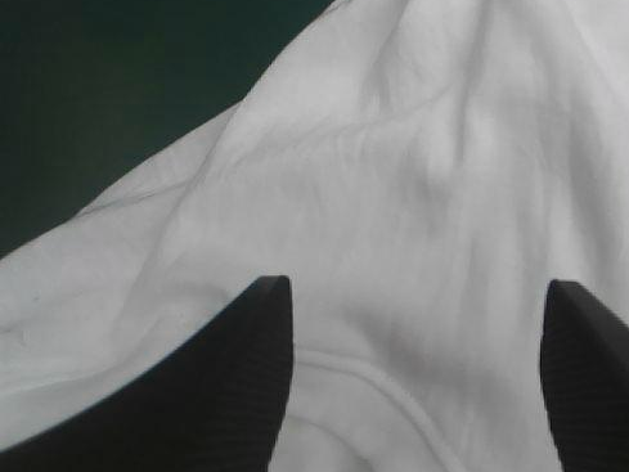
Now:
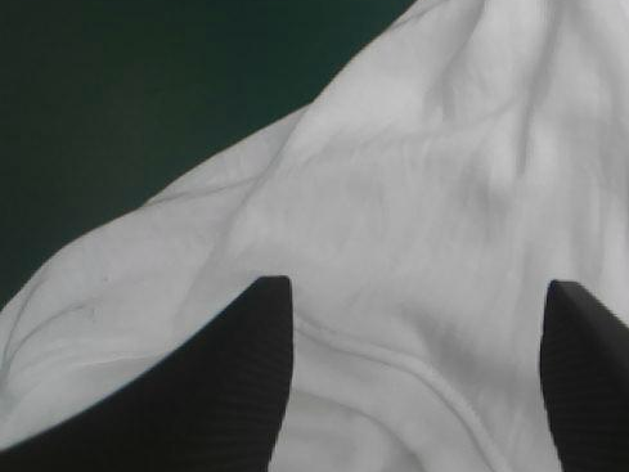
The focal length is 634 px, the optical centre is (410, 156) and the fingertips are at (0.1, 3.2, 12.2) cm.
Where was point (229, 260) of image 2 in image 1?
[163, 270]
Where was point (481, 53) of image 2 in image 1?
[413, 37]
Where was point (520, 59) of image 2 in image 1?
[453, 42]
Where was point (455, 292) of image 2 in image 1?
[400, 289]
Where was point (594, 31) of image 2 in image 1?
[526, 8]
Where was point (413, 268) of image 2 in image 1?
[355, 266]
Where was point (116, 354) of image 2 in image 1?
[51, 377]
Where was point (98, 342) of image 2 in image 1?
[30, 366]
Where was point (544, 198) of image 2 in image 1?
[485, 185]
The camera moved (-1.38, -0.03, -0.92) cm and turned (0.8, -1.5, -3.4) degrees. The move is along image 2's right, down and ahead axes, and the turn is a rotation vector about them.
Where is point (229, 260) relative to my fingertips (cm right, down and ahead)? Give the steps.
Same point in image 1: (163, 270)
Lens distortion: small
Corrected for the turn = (163, 270) rotated by (-0.8, 1.5, 3.4) degrees = (175, 264)
Disparity in x = 175 − 229 = -54 px
Pixels from centre = 175 − 410 = -235 px
Depth = (focal length × move right − pixels from centre × move ahead) / disparity = (634 × (-1.38) − (-235) × (-0.92)) / (-54) = (-874.92 − 216.2) / (-54) = -1091.12 / (-54) = 20.2 cm
Right of the camera = (x − centre x) × depth / focal length = (229 − 410) × 20.2 / 634 = -5.8 cm
Down from the camera = (y − centre y) × depth / focal length = (260 − 156) × 20.2 / 634 = 3.3 cm
From the fingertips = (right, down, depth) − fingertips = (-5.8, 3.3, 20.2) − (0.1, 3.2, 12.2) = (-5.9, 0.1, 8.0) cm
Between the fingers? no
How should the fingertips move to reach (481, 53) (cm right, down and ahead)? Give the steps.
Same point in image 1: (413, 37)
Lens distortion: small
Corrected for the turn = (413, 37) rotated by (-0.8, 1.5, 3.4) degrees = (436, 47)
Disparity in x = 436 − 481 = -45 px
Pixels from centre = 436 − 410 = 26 px
Depth = (focal length × move right − pixels from centre × move ahead) / disparity = (634 × (-1.38) − 26 × (-0.92)) / (-45) = (-874.92 − (-23.92)) / (-45) = -851 / (-45) = 18.9 cm
Right of the camera = (x − centre x) × depth / focal length = (481 − 410) × 18.9 / 634 = 2.1 cm
Down from the camera = (y − centre y) × depth / focal length = (53 − 156) × 18.9 / 634 = -3.1 cm
From the fingertips = (right, down, depth) − fingertips = (2.1, -3.1, 18.9) − (0.1, 3.2, 12.2) = (2.0, -6.3, 6.7) cm
Between the fingers? no
